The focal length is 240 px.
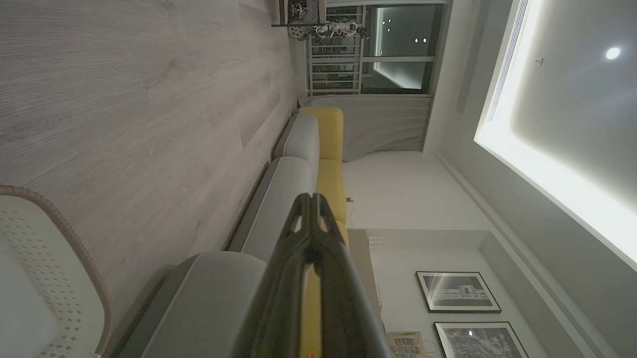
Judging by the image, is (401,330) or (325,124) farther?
(325,124)

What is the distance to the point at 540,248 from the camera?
7.412 ft

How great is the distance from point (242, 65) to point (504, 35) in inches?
130.27

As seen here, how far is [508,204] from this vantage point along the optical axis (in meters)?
2.738

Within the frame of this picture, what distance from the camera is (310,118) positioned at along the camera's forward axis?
2.798m

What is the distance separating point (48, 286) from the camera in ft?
1.129

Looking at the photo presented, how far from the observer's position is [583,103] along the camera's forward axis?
6.939 feet

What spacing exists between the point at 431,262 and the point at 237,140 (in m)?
2.355

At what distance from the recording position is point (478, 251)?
268.2cm

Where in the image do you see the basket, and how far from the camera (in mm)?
(75, 248), 334 mm

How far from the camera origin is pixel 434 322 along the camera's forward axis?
199.0 centimetres

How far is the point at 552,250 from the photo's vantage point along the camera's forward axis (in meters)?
2.145

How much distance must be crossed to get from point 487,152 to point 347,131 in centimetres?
196.4

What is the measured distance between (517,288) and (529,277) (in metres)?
0.155

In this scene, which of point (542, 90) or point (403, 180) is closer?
point (542, 90)

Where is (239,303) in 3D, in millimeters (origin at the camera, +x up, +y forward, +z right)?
(-329, 594, -192)

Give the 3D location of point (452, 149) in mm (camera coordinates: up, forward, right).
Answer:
(337, 3916, 2218)

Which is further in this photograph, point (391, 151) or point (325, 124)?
point (391, 151)
